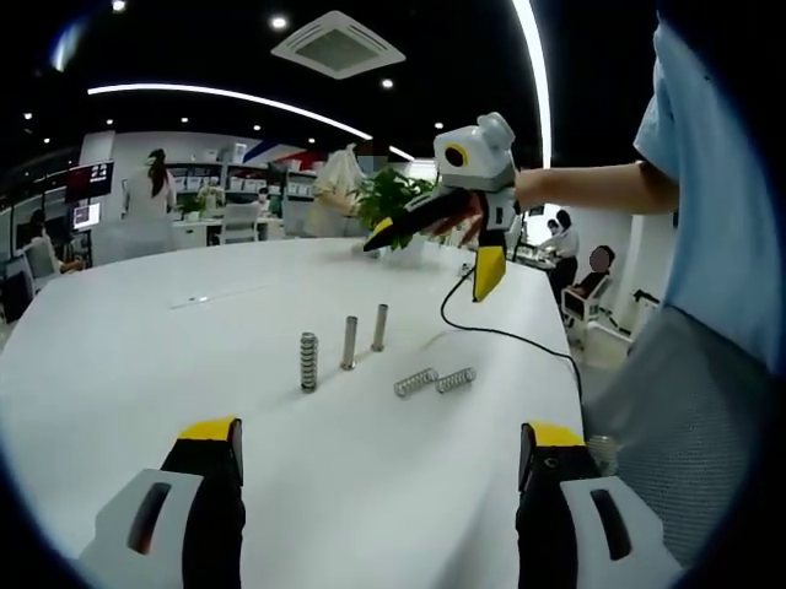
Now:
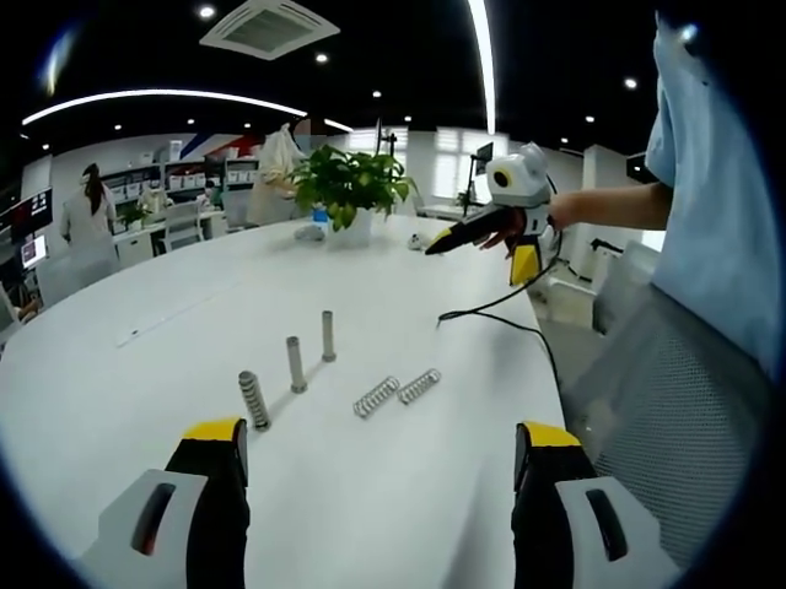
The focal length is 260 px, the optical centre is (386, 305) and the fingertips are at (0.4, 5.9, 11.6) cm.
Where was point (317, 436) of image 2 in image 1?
[358, 405]
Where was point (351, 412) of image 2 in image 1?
[392, 392]
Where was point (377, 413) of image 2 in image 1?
[415, 397]
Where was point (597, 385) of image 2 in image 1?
[617, 403]
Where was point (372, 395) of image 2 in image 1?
[413, 379]
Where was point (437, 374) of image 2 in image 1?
[473, 373]
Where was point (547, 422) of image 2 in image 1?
[554, 423]
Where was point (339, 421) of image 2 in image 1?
[380, 398]
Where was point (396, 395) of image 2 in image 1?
[433, 384]
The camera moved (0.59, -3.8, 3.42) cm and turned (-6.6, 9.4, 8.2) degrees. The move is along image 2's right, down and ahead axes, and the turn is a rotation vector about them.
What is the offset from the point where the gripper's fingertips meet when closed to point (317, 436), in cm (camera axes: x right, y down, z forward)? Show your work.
Same point in image 1: (358, 405)
Lens distortion: too large to triangulate
Estimated depth ~ 18.8 cm
Right of the camera ~ -5.6 cm
Down from the camera ~ 10.7 cm
From the fingertips = (right, down, depth) - fingertips = (-5.6, 10.7, 18.8) - (0.4, 5.9, 11.6) = (-6.0, 4.8, 7.2) cm
Is that point where the fingertips would close? no
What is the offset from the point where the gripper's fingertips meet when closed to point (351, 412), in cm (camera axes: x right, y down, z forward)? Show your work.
Same point in image 1: (392, 392)
Lens distortion: too large to triangulate
Estimated depth ~ 21.6 cm
Right of the camera ~ -3.1 cm
Down from the camera ~ 9.5 cm
From the fingertips = (right, down, depth) - fingertips = (-3.1, 9.5, 21.6) - (0.4, 5.9, 11.6) = (-3.5, 3.6, 10.0) cm
Is that point where the fingertips would close? no
